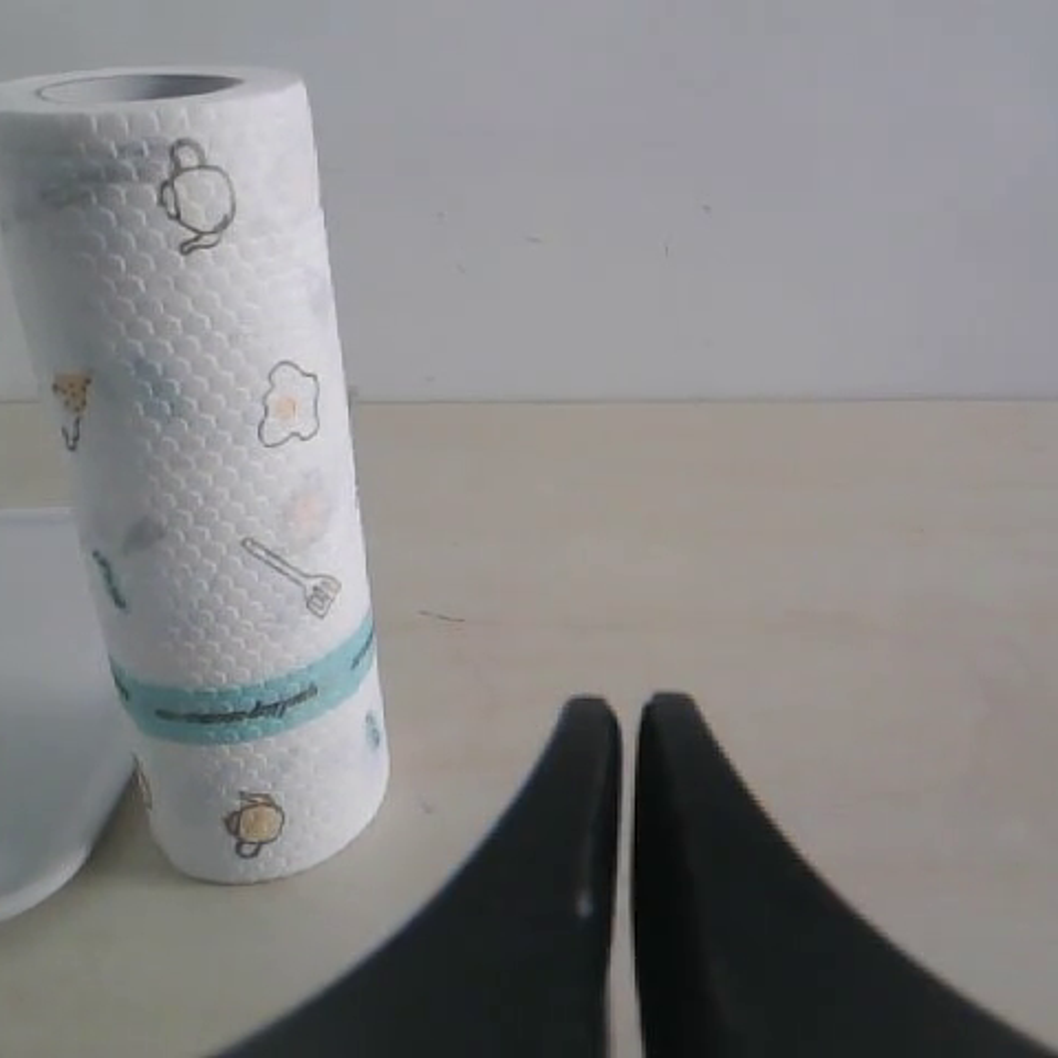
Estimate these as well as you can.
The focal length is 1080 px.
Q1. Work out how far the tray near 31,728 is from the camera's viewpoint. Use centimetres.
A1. 43.3 centimetres

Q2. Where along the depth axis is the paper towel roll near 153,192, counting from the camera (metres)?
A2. 0.265 metres

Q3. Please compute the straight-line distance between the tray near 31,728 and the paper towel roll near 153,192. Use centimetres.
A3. 26.7 centimetres

